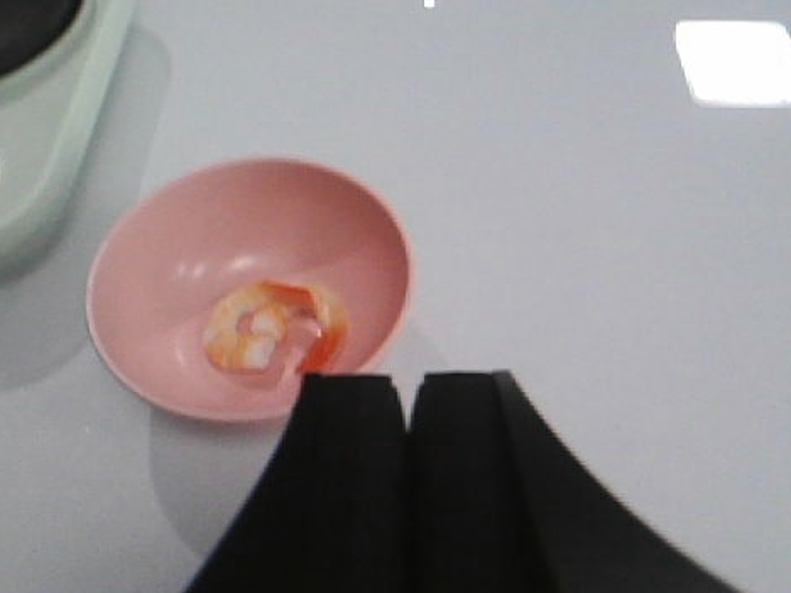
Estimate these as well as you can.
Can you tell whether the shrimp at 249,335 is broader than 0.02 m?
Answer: Yep.
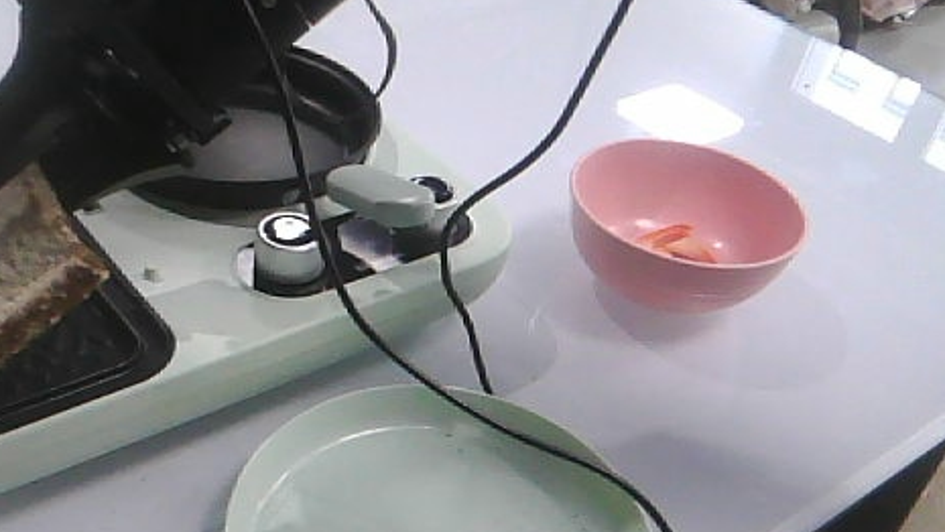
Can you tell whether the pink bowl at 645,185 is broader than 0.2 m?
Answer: Nope.
